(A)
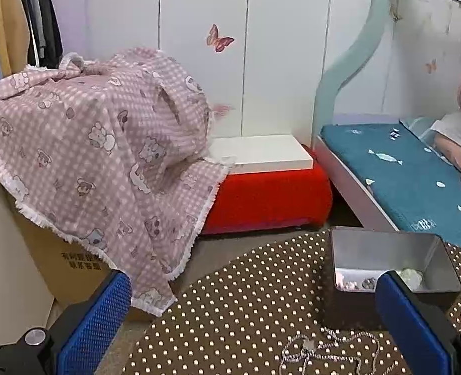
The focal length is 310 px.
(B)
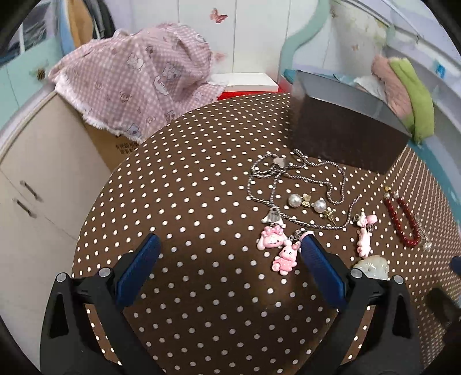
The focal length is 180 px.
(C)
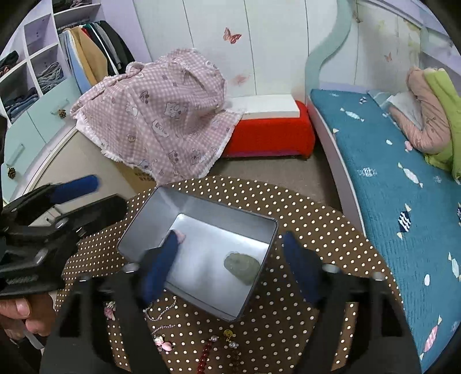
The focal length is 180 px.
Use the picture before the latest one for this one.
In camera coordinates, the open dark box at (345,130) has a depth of 141 millimeters.
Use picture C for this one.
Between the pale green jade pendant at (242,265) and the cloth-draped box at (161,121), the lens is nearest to the pale green jade pendant.
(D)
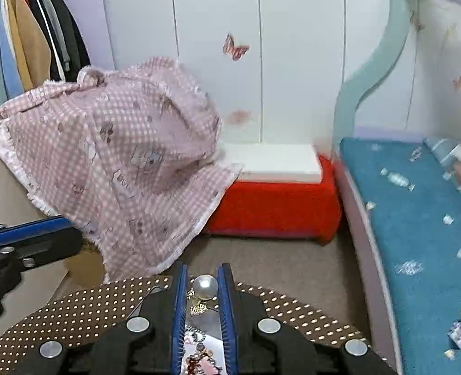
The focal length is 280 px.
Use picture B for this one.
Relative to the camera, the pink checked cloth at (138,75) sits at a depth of 483 millimeters.
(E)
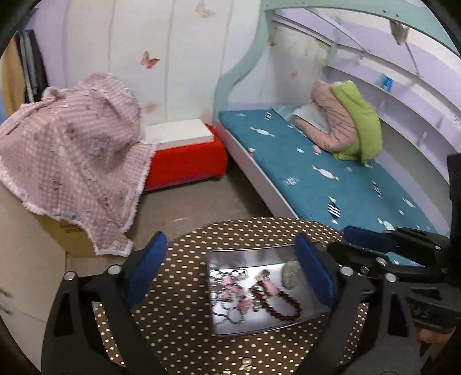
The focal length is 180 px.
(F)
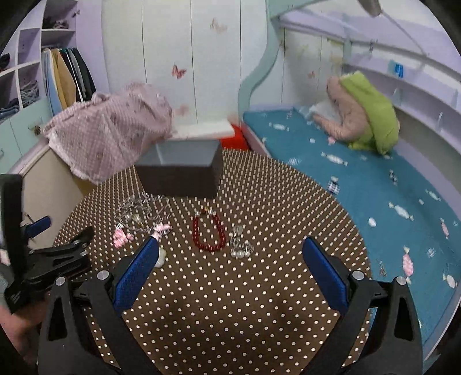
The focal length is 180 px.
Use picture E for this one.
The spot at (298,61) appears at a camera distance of 1230 millimeters.
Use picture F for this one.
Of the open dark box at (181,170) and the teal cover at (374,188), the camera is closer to the open dark box.
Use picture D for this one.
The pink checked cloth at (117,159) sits 788 millimeters from the camera.
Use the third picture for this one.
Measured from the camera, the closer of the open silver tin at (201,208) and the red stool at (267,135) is the open silver tin.
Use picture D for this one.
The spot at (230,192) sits 1237 millimeters from the camera.
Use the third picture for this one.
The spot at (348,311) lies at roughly 126 millimeters from the camera.
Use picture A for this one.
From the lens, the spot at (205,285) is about 350 millimeters away.
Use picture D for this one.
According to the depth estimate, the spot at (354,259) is 1261 millimeters from the camera.
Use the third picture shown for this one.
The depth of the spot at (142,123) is 619 millimeters.
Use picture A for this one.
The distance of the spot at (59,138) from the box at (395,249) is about 740 millimeters.
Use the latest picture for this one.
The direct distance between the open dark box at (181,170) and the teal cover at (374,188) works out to 938 millimeters.
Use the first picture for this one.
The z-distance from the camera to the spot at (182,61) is 1338 millimeters.
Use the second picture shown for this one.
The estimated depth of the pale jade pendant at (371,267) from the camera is 98 millimeters.
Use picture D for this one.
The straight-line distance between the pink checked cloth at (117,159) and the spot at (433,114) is 1534 millimeters.
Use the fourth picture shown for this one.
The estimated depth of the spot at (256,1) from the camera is 1094 millimeters.
